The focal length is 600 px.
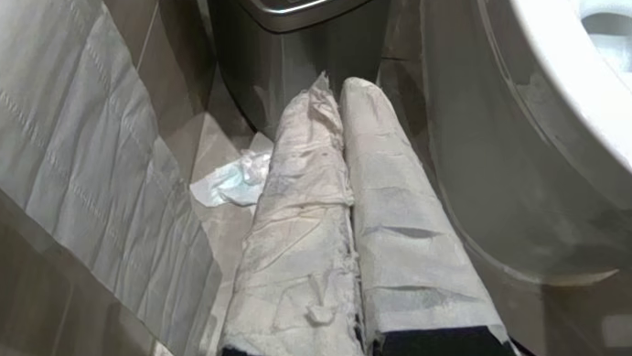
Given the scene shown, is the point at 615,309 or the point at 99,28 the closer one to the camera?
the point at 99,28

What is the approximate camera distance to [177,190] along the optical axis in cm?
42.0

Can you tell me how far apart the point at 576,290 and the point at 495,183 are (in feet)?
0.682

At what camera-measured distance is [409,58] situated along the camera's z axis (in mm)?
1001

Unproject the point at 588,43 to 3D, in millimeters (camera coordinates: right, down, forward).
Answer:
(193, -96, 424)

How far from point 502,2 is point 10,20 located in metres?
0.375

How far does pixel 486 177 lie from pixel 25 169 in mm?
639

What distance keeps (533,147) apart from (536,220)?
267 millimetres

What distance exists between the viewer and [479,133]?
74.7 cm

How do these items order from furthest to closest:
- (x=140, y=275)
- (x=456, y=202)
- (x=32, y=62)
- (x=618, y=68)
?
(x=456, y=202) → (x=618, y=68) → (x=140, y=275) → (x=32, y=62)

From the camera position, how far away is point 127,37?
0.568 meters

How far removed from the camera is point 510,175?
0.711m

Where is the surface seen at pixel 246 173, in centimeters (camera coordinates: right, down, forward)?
(-10.1, -0.6, 85.2)

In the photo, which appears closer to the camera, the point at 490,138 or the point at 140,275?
the point at 140,275

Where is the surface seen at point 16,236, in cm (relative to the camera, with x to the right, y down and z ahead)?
(-19.9, 3.9, 38.2)

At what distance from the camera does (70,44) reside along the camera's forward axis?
231 mm

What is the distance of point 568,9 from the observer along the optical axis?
0.438 meters

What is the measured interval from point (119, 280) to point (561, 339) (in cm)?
65.6

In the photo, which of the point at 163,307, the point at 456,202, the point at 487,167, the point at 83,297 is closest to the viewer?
the point at 163,307

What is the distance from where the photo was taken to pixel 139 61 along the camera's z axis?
605 mm

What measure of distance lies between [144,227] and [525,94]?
295mm

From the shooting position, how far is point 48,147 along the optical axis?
0.738ft
